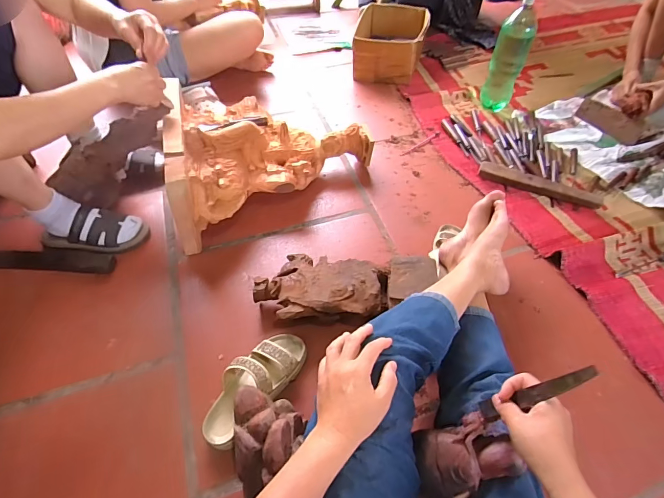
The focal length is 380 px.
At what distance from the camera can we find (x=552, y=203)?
1000 millimetres

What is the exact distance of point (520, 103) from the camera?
1314 millimetres

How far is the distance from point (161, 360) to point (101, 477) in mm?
202

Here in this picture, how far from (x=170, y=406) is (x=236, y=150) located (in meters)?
0.575

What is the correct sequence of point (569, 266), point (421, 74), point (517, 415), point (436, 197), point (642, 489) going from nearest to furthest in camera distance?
point (517, 415), point (642, 489), point (569, 266), point (436, 197), point (421, 74)

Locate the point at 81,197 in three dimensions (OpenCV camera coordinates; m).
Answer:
(-0.582, -0.121, 0.908)

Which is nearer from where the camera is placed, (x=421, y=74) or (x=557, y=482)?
(x=557, y=482)

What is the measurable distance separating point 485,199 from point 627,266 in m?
0.399

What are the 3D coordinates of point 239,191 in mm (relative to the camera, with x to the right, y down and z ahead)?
(-214, -134, 895)

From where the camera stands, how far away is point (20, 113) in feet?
1.936

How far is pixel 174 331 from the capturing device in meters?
0.804

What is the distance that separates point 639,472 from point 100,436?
0.955 meters

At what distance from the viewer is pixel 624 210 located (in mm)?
977

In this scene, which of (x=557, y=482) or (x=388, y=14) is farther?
(x=388, y=14)

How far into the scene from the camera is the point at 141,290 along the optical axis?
0.848m

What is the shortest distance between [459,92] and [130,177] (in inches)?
43.25

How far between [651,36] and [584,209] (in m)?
0.720

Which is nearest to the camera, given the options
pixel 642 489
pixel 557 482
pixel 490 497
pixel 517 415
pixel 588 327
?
pixel 557 482

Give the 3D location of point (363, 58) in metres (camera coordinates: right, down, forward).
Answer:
(0.112, -0.667, 1.312)

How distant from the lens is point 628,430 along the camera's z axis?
0.662 meters

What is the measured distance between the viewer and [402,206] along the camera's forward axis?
1.018m

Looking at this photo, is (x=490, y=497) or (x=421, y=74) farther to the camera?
(x=421, y=74)

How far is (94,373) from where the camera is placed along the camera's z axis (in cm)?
75.2
